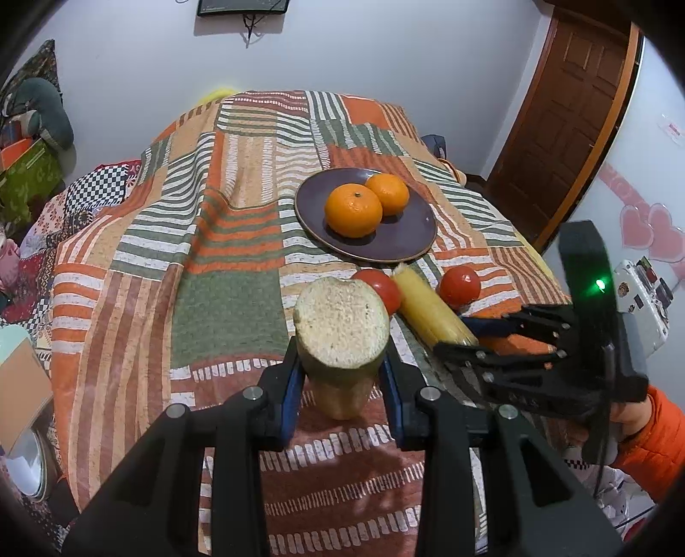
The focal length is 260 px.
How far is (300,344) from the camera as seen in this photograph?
0.269 ft

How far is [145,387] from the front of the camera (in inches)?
5.80

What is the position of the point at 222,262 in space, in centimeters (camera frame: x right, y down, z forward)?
(-12.8, -1.5, 25.7)

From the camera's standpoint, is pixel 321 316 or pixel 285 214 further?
pixel 285 214

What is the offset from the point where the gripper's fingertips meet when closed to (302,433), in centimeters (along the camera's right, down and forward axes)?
(-2.8, 7.1, 2.2)

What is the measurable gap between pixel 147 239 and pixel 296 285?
186 millimetres

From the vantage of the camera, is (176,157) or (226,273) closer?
(226,273)

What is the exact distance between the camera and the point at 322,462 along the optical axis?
0.142m

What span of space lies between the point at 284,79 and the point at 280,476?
1.429m

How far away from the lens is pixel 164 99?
31.92 inches

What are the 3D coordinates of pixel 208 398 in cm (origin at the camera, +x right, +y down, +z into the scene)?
(-10.1, 9.1, 16.2)

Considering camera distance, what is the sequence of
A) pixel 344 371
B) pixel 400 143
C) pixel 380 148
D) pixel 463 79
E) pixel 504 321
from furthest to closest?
1. pixel 463 79
2. pixel 400 143
3. pixel 380 148
4. pixel 504 321
5. pixel 344 371

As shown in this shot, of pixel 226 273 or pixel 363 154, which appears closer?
pixel 226 273

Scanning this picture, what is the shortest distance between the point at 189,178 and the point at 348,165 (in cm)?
27.3

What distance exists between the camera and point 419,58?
1.095 metres

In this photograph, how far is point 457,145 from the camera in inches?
67.66

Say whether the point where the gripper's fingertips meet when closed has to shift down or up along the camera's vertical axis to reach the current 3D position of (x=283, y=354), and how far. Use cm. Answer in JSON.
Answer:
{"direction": "down", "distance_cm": 2.8}

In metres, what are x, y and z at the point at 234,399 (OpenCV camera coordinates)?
(-0.035, 0.039, 0.072)

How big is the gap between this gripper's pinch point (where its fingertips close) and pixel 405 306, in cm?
12.5

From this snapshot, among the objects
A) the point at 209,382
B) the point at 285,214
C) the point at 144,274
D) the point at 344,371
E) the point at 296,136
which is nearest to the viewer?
the point at 344,371

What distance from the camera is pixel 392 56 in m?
1.054

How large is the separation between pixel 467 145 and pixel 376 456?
2.220 m

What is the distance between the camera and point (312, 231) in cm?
29.3

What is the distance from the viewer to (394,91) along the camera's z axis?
1.241m

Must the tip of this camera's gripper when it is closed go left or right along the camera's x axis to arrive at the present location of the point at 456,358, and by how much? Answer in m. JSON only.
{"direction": "right", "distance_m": 0.086}

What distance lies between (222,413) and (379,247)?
272 mm
